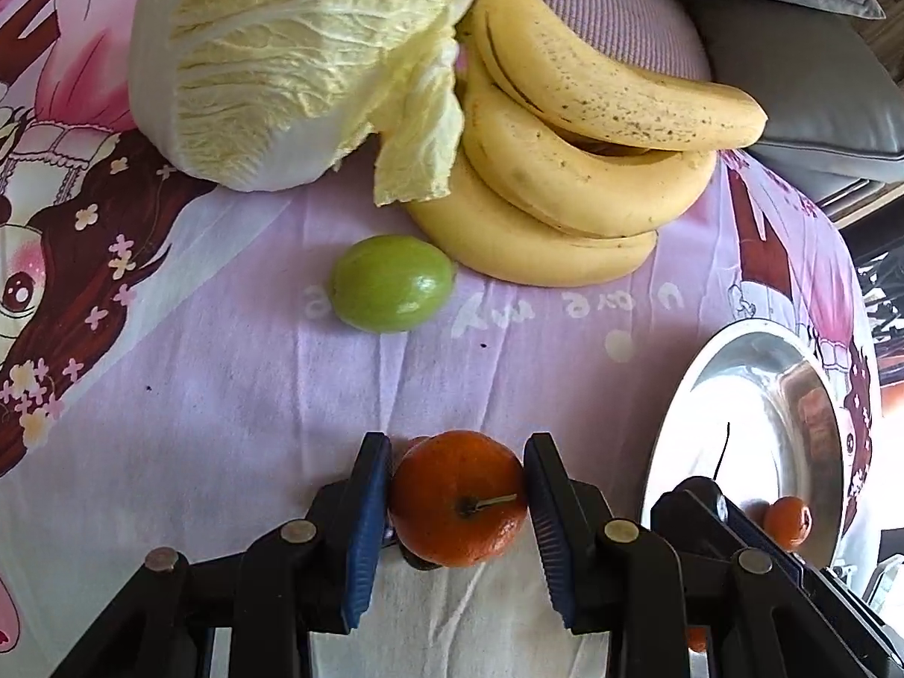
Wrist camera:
* **the green fruit distance from lens:** 0.169 m
* **the green fruit aperture needed:** 0.050 m
